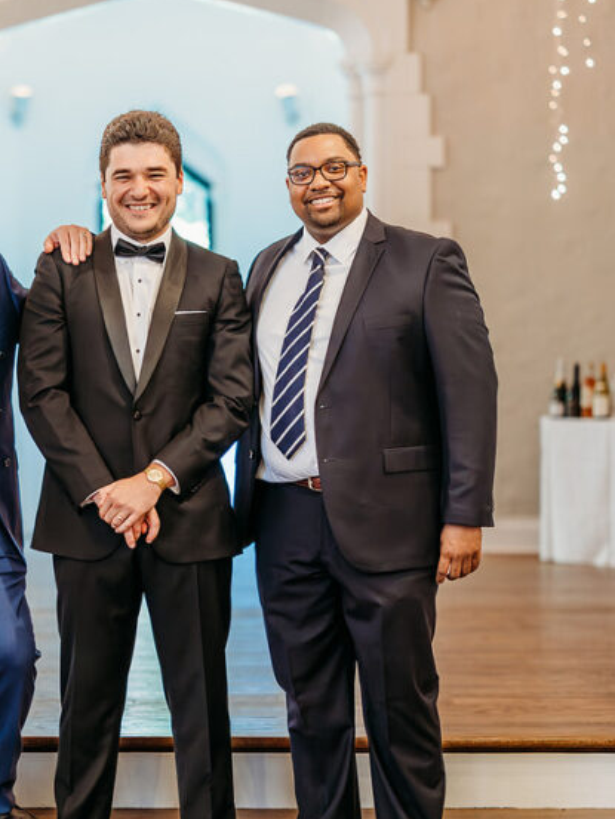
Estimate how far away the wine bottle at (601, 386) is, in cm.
750.4
